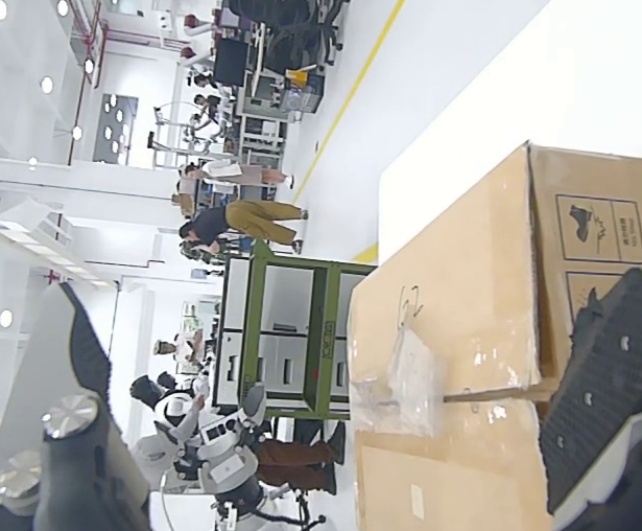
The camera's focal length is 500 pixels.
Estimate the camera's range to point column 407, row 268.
Roughly 37.7 cm.
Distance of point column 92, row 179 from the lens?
Roughly 571.4 cm.
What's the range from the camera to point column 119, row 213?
Roughly 578.8 cm.
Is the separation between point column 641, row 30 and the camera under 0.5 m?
Yes.
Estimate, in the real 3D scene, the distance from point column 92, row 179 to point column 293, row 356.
Roughly 443.2 cm.
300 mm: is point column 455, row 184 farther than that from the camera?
Yes.
